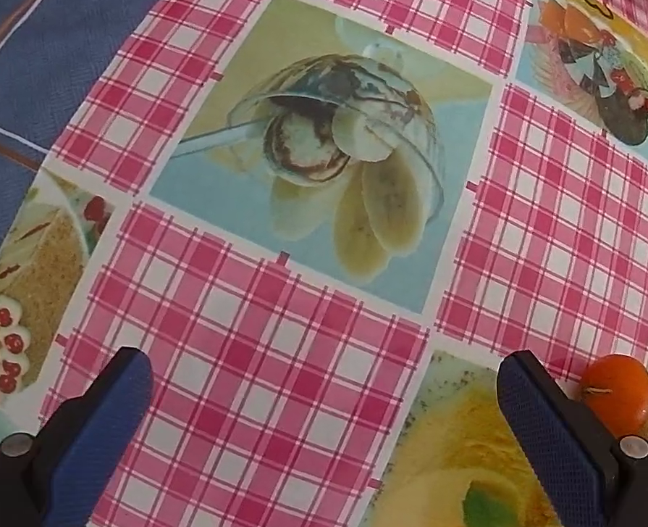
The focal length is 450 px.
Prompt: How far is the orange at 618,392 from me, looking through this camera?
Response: 0.139 m

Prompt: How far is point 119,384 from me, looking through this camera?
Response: 0.094 m

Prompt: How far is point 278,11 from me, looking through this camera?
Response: 0.182 m

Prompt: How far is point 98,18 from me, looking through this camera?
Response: 0.172 m

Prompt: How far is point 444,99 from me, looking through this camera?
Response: 0.183 m

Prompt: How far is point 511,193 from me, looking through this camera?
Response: 0.179 m

